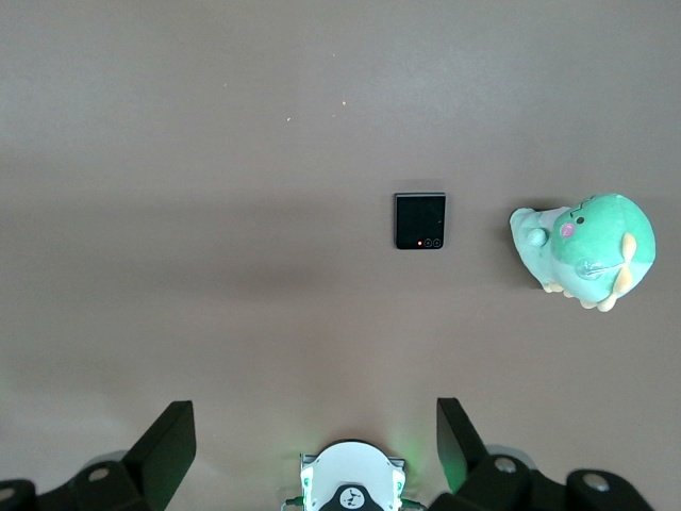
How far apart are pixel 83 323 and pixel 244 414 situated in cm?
31.1

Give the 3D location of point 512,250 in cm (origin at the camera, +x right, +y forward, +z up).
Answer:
(25.6, 62.1, 1.0)

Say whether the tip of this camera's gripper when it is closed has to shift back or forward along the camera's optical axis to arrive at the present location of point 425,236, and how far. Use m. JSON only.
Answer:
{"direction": "forward", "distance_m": 0.446}

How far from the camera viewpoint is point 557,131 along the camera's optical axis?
0.570 metres

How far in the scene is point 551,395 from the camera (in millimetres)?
688

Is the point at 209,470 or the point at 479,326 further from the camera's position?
the point at 209,470

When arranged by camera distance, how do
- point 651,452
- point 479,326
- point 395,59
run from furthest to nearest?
1. point 651,452
2. point 479,326
3. point 395,59

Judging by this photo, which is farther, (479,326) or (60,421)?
(60,421)

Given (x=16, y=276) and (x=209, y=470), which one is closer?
(x=16, y=276)

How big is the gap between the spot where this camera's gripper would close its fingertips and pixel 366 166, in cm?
47.3

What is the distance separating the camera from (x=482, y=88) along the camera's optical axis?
1.832ft

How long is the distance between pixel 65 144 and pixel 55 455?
0.576m

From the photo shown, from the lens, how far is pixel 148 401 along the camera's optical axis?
72.2 centimetres

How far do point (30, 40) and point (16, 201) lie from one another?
23.2 cm

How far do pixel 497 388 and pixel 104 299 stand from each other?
66.6 cm

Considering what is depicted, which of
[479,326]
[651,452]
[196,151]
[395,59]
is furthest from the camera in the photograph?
[651,452]

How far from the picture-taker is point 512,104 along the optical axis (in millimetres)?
562

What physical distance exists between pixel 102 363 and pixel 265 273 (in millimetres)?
338

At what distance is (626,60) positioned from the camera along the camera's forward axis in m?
0.541

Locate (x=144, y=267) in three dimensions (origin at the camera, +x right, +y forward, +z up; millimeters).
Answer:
(-315, 650, -17)

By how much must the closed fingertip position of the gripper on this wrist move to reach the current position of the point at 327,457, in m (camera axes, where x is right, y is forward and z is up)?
(-0.017, 0.553, -0.290)

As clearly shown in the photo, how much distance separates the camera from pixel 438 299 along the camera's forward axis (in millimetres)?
648

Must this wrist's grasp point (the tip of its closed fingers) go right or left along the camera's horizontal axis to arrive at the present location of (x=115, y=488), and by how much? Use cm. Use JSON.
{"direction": "left", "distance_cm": 4.4}

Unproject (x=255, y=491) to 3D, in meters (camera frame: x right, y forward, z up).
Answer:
(-0.164, 0.770, -0.441)

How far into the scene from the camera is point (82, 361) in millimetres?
704

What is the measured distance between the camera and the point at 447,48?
1.790 ft

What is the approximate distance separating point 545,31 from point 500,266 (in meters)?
0.326
